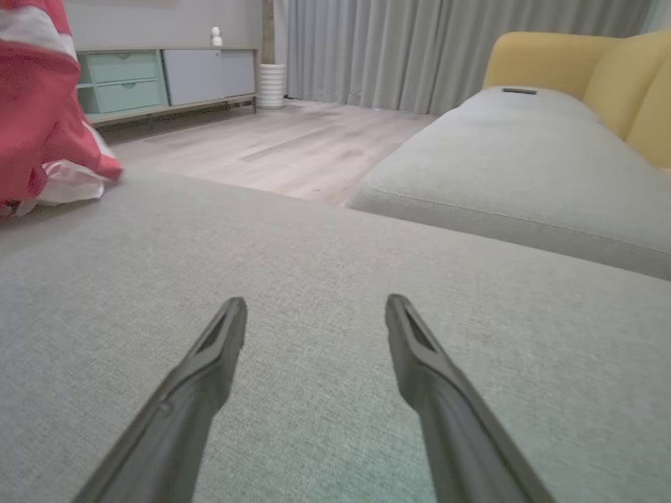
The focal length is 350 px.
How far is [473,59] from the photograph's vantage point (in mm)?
3274

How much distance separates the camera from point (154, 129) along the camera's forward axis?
2.397 metres

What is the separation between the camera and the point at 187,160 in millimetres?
1817

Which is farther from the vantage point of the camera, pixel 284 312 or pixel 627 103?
pixel 627 103

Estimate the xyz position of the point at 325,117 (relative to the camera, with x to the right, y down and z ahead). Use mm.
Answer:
(-94, -1157, 3089)

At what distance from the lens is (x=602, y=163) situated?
0.688m

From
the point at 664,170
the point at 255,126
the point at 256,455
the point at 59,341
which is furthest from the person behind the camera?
the point at 255,126

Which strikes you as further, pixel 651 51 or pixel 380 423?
pixel 651 51

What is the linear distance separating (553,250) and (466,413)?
0.504 metres

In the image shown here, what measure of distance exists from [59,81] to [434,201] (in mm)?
474

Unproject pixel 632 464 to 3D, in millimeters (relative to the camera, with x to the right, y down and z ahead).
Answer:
(125, 89, 141)

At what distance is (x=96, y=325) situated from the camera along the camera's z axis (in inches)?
7.53

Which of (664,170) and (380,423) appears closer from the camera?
(380,423)

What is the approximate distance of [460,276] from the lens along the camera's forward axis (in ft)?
0.849

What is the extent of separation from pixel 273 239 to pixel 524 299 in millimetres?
194

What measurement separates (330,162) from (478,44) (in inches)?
88.27

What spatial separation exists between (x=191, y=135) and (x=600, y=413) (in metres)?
2.566

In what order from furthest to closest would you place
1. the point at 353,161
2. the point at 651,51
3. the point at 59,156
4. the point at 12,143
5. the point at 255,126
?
the point at 255,126 → the point at 353,161 → the point at 651,51 → the point at 59,156 → the point at 12,143

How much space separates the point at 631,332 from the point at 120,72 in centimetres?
245.2

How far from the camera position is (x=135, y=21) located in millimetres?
2305

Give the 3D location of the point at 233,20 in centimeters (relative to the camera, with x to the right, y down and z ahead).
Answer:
(-89.7, -202.9, 309.4)

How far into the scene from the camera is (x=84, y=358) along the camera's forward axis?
6.71 inches

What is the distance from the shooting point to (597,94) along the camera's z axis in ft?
6.055
